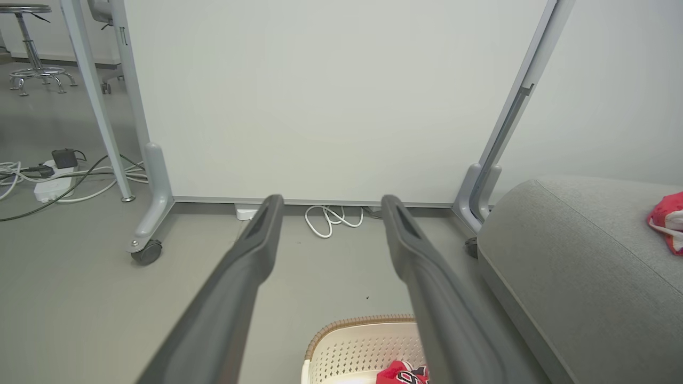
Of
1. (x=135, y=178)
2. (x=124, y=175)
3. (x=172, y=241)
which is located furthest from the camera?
(x=135, y=178)

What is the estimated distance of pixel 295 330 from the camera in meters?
0.546

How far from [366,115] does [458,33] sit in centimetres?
29.2

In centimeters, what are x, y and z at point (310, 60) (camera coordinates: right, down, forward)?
(-7.2, -29.2, 61.0)

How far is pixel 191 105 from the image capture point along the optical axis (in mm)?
625

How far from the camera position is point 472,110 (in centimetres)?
73.6

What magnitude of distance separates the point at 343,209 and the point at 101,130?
0.768 meters

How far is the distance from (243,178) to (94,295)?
1.380ft

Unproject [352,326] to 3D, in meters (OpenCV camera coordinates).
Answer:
(0.019, 0.230, 0.416)

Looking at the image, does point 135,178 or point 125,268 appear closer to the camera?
point 125,268

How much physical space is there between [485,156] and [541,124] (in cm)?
18.9

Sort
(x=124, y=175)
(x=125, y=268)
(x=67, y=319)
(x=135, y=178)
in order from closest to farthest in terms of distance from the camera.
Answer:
(x=67, y=319), (x=125, y=268), (x=124, y=175), (x=135, y=178)

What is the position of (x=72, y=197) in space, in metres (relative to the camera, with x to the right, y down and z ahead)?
(-0.861, 0.042, 0.794)

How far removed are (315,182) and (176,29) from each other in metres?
0.493

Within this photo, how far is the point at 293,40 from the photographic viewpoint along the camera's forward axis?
1.913ft

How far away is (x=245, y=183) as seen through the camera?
75.9cm

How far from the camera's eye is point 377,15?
580mm

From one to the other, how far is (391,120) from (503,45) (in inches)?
13.34

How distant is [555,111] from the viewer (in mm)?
770

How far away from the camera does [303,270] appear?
68.0 centimetres

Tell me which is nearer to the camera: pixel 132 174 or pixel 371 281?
pixel 371 281

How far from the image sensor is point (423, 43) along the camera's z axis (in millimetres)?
625

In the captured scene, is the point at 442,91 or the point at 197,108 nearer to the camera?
the point at 197,108
